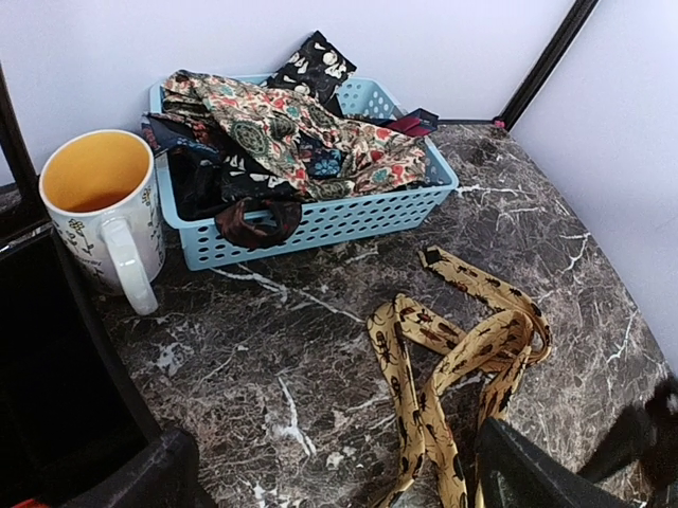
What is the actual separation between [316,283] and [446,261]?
0.521 feet

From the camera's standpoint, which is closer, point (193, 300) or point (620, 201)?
point (193, 300)

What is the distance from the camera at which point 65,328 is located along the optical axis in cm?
21.0

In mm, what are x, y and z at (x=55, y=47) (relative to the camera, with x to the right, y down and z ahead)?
(-264, -200, 239)

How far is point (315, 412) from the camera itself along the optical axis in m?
0.283

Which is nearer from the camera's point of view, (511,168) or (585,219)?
(511,168)

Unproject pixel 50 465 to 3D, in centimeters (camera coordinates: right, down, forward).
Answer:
(-18.4, 13.8, 16.1)

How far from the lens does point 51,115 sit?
0.292 m

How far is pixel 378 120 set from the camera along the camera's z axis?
40.5 cm

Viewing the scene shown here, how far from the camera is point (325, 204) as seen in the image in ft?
0.986

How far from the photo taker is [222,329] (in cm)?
30.1

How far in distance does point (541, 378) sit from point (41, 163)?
0.641 m

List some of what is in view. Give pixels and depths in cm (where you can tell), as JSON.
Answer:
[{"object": "pale blue basket", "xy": [319, 217], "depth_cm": 32.1}, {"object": "tie", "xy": [456, 361]}, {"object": "mug", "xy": [101, 207]}]

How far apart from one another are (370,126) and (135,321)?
1.035 ft

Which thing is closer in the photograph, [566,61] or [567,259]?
[567,259]

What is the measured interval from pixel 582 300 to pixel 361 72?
46.7 cm

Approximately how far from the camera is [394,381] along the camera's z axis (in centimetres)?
30.4

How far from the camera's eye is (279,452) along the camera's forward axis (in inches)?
10.12
